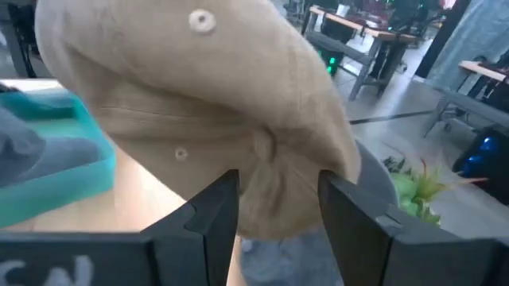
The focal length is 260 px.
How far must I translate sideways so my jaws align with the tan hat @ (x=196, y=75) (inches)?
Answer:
Left: 1.1 inches.
